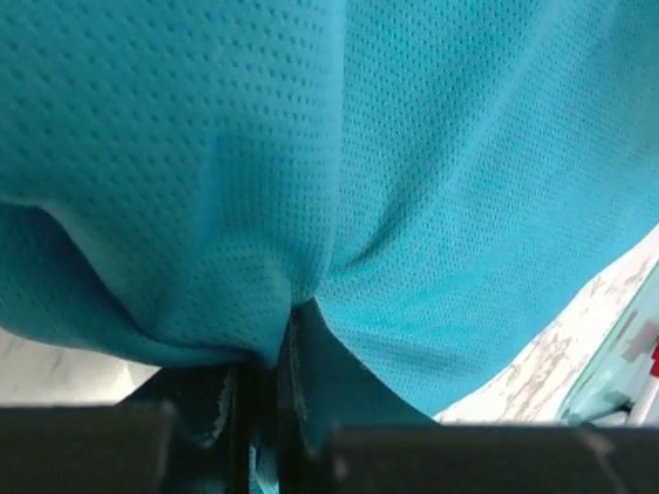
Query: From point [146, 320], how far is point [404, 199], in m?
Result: Measured in 3D, the distance from point [146, 320] to point [404, 199] is 0.069 meters.
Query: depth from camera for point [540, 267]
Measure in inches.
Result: From the lens, point [540, 267] is about 8.2 inches away.
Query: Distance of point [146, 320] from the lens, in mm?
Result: Seen from the camera, point [146, 320] lies at a depth of 99 millimeters.
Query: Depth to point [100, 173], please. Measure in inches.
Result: The distance between the lens and point [100, 173] is 3.2 inches.
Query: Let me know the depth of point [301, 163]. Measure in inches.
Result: Point [301, 163] appears at a camera distance of 4.0 inches.
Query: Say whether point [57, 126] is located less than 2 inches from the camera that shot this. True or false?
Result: false
